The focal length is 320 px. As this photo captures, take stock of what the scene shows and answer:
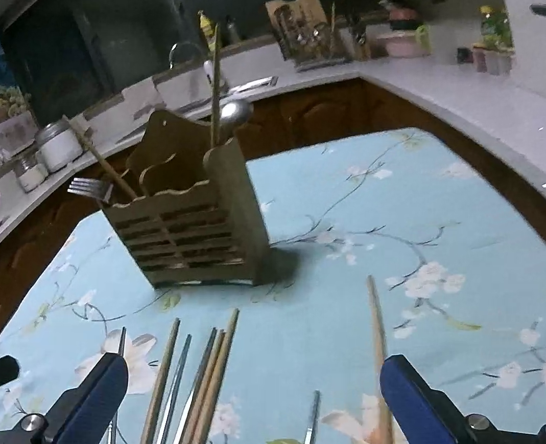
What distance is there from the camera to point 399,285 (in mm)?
254

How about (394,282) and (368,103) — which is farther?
(368,103)

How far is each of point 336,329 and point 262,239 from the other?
0.130 metres

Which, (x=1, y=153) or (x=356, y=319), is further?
(x=1, y=153)

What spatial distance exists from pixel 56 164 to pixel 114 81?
0.693 meters

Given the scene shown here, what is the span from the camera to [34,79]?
5.646 ft

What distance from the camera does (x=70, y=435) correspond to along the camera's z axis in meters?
0.056

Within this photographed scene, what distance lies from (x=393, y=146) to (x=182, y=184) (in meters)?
0.367

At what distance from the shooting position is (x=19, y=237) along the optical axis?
3.228 feet

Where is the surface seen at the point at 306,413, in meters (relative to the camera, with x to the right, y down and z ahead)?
(0.024, 0.125, 0.181)

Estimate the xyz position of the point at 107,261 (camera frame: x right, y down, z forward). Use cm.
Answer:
(-26.4, 5.7, 45.2)

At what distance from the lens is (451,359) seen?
0.180 m

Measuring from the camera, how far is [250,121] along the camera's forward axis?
1.267 m

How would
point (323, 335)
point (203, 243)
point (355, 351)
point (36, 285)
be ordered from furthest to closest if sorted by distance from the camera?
point (36, 285)
point (203, 243)
point (323, 335)
point (355, 351)

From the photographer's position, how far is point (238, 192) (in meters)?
0.287

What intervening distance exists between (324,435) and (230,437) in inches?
2.58

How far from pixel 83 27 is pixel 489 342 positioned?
8.240ft

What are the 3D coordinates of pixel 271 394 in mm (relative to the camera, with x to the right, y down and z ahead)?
(0, 121, 200)

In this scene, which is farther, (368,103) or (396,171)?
(368,103)

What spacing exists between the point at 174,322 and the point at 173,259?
2.64 inches

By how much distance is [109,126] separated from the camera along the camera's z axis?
1.812 meters

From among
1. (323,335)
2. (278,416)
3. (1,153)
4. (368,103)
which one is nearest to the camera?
(278,416)

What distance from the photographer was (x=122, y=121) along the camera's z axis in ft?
5.901
